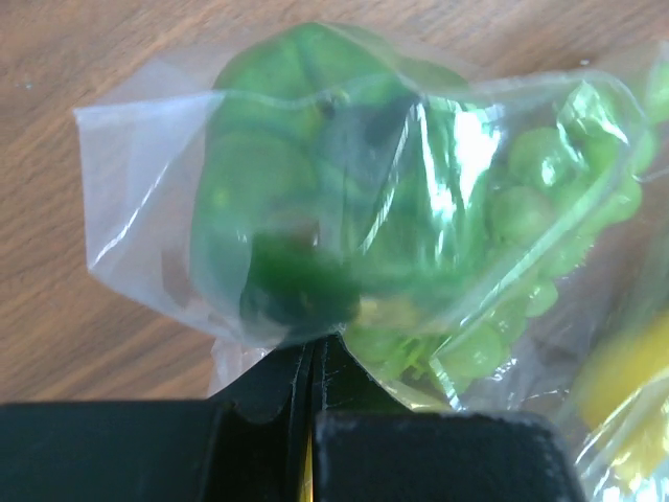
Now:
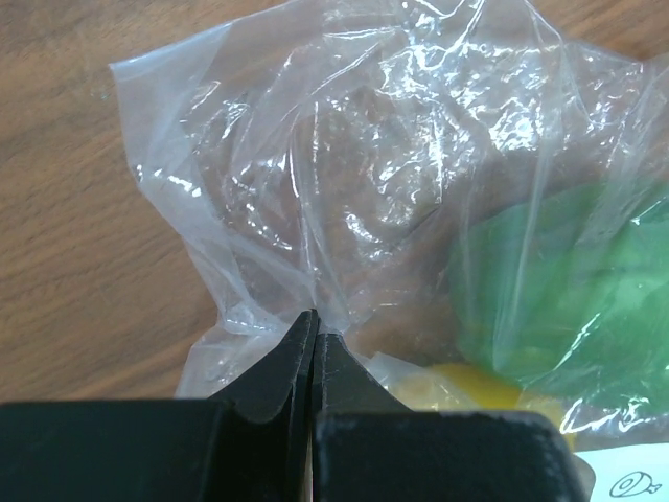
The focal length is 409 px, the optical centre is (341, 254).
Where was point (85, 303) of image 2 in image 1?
[50, 295]
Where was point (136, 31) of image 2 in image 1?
[45, 15]
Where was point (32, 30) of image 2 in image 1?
out of view
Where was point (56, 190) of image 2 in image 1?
[2, 185]
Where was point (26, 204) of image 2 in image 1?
out of view
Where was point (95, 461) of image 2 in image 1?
on the gripper
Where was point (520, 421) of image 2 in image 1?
on the gripper
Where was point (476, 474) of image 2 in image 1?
on the gripper
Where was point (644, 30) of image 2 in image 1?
out of view
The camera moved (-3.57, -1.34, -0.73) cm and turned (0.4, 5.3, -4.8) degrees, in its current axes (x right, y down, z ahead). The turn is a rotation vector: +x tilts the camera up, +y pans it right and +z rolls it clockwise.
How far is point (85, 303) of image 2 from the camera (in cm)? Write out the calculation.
In image 1: (50, 295)
Lens distortion: small
Without the rotation = (50, 295) rotated by (-0.4, -5.3, 4.8) degrees = (-14, 273)
Shift in x = -14 - 85 = -99 px
Pixels from centre = -14 - 341 = -355 px
Depth = (focal length × move right - pixels from centre × move ahead) / shift = (409 × (-3.57) - (-355) × (-0.73)) / (-99) = (-1460.13 - 259.15) / (-99) = -1719.28 / (-99) = 17.4 cm
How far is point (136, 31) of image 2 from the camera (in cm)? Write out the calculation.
In image 1: (45, 15)
Lens distortion: small
Without the rotation = (45, 15) rotated by (-0.4, -5.3, 4.8) degrees = (8, -26)
Shift in x = 8 - 136 = -128 px
Pixels from centre = 8 - 341 = -333 px
Depth = (focal length × move right - pixels from centre × move ahead) / shift = (409 × (-3.57) - (-333) × (-0.73)) / (-128) = (-1460.13 - 243.09) / (-128) = -1703.22 / (-128) = 13.3 cm
